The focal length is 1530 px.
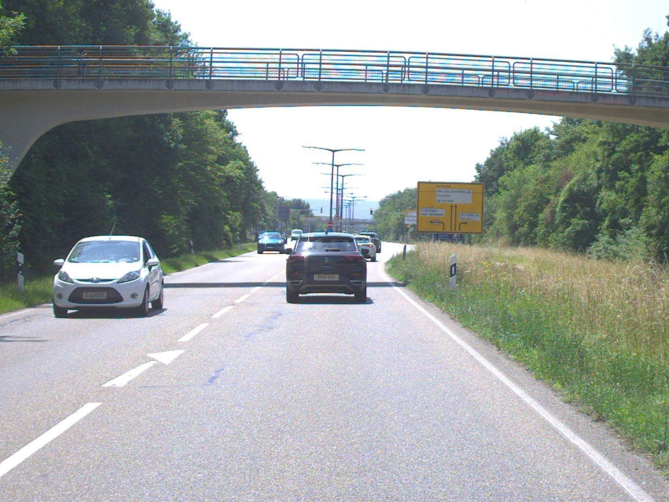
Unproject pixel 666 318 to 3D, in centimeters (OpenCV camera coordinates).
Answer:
(380, 77, 1745)

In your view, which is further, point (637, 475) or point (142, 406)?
point (142, 406)

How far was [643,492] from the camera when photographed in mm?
9025

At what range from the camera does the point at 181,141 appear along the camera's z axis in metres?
72.8

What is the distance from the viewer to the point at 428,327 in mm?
24054

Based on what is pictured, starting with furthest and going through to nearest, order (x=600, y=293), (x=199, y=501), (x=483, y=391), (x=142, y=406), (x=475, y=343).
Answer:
(x=600, y=293), (x=475, y=343), (x=483, y=391), (x=142, y=406), (x=199, y=501)

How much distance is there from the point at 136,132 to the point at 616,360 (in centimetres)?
5094

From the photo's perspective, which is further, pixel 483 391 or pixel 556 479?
pixel 483 391

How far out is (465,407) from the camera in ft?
43.5

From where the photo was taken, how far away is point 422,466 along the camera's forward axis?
1004 cm

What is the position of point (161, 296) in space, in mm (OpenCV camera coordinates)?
(-3217, 829, 28452)

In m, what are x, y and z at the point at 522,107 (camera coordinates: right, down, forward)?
(6.04, -4.58, 49.23)

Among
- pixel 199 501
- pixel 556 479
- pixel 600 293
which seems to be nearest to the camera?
pixel 199 501

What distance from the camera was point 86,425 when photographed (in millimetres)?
12071

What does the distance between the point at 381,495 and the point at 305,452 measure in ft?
5.84

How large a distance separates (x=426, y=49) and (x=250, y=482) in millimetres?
38058

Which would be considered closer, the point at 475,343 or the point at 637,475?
the point at 637,475

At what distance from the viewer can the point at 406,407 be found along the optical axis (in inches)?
527

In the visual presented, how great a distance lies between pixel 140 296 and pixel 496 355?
1085 centimetres

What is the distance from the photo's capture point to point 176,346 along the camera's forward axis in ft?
66.1

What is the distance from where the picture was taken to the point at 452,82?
46517mm

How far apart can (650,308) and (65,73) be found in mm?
28888

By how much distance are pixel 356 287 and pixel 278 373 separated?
52.0 ft
